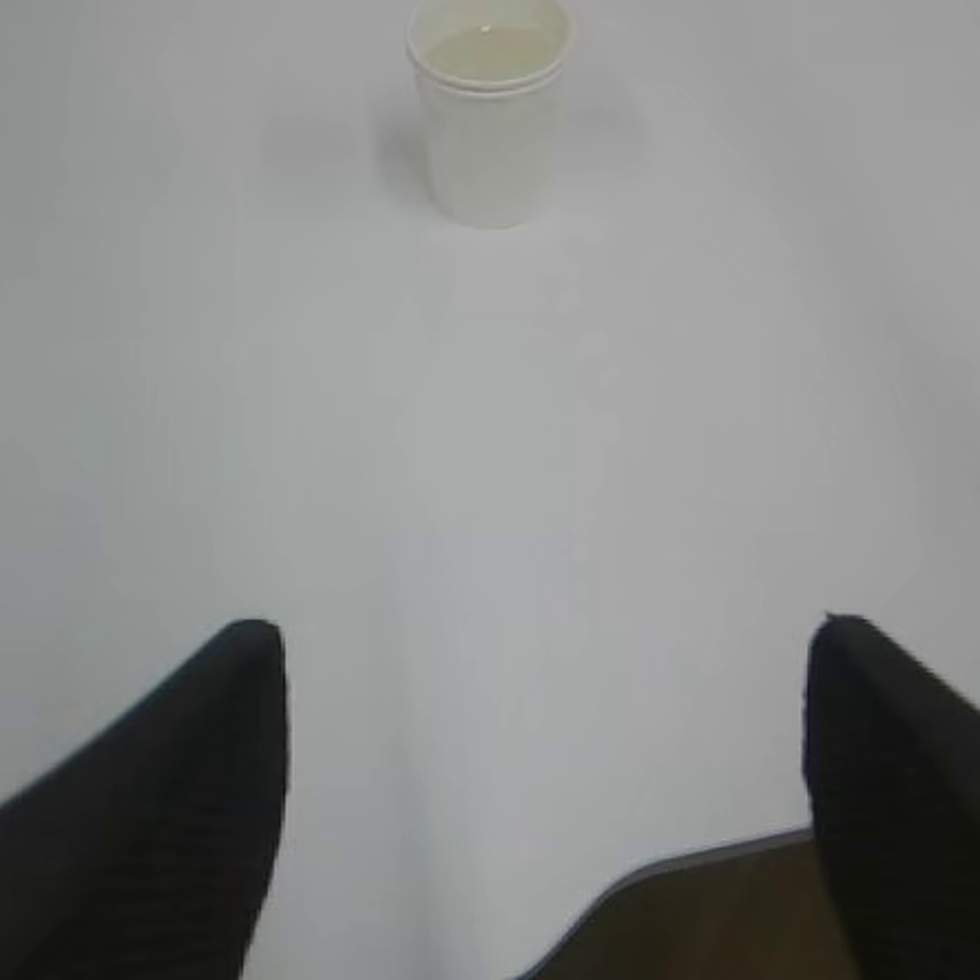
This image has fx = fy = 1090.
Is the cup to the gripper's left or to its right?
left

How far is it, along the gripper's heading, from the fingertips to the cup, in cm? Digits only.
41.5

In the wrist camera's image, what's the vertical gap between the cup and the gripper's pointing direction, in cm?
up by 5.6

